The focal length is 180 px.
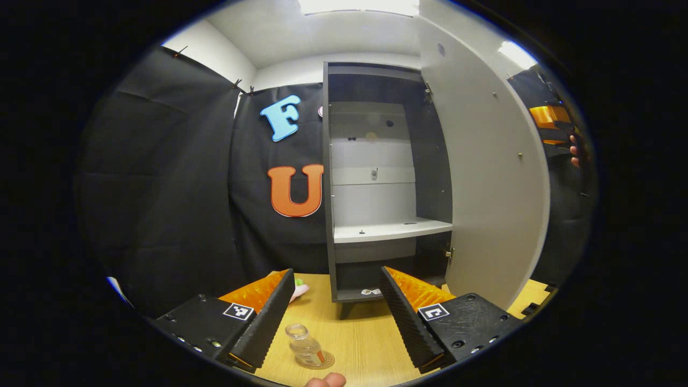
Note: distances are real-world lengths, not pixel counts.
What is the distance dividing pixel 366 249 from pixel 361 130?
534 millimetres

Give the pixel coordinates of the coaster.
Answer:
(322, 359)

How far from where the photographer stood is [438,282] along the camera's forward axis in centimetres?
38.2

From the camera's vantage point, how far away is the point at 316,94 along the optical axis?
869mm

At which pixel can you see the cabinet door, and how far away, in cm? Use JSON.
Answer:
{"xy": [484, 177], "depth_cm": 28.3}

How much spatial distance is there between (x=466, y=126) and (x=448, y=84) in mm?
155

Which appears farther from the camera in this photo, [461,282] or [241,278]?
[241,278]

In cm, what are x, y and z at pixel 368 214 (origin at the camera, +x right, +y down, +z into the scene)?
(9.9, 8.4, 64.9)

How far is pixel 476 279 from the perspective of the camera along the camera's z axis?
0.905ft

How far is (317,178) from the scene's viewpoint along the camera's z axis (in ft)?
2.682

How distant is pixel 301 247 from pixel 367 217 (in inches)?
15.54

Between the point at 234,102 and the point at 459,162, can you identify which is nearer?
the point at 459,162

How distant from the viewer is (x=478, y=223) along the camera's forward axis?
0.303 meters

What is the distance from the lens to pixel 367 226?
0.523m

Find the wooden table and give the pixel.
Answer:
[355,333]

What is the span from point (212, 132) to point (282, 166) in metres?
0.459

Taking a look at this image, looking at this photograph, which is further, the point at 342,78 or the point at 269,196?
the point at 269,196

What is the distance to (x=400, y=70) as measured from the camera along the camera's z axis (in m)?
0.402

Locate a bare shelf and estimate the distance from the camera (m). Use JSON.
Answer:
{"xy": [389, 231], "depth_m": 0.412}

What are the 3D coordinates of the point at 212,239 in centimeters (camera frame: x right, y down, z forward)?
(-64.4, 24.9, 64.2)

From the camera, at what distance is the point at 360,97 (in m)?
0.594
